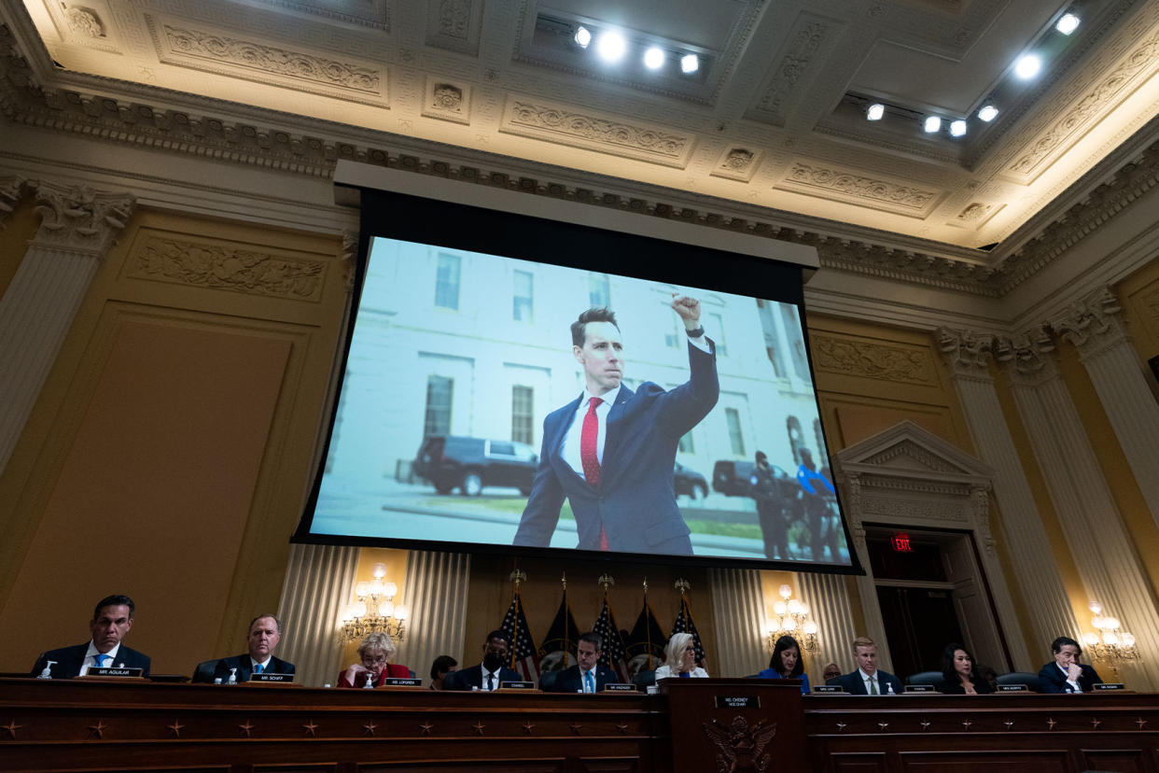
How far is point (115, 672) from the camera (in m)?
2.914
